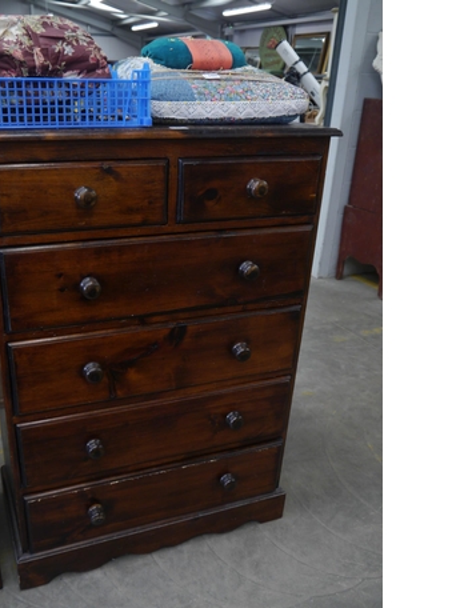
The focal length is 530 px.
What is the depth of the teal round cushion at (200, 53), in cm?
136.0
